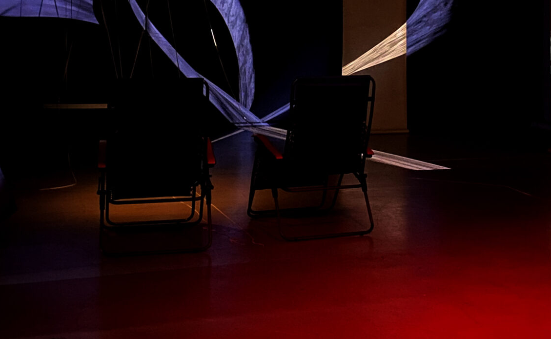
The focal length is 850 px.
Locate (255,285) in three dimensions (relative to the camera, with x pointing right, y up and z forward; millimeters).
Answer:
(-91, -574, 4304)

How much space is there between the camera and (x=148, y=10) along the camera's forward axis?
1003 cm

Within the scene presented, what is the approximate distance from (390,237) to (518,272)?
1.04 metres

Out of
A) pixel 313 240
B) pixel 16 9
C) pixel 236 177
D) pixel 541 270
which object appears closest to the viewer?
pixel 541 270

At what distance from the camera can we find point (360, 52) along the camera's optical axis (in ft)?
34.8

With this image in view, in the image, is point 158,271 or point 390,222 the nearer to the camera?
point 158,271

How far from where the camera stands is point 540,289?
161 inches

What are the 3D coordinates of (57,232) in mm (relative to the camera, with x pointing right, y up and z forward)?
(-1362, -390, 5539)

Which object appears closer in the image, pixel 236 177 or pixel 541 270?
pixel 541 270

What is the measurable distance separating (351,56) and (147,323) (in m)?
7.26

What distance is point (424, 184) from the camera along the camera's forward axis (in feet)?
23.5

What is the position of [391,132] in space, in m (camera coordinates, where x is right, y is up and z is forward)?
(1.48, 0.47, 10.72)

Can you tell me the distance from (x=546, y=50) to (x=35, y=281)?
9270 mm

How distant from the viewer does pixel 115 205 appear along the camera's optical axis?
6.35 metres

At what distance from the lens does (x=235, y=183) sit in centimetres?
740

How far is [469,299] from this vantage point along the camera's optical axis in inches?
157

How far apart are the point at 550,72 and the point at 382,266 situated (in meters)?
5.93

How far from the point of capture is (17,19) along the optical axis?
9.77m

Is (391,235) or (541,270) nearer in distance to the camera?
(541,270)

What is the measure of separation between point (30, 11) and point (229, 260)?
19.8ft

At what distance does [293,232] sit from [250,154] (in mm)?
3789

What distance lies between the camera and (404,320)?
12.2 feet

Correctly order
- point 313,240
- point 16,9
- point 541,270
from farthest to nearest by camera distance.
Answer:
point 16,9 > point 313,240 > point 541,270
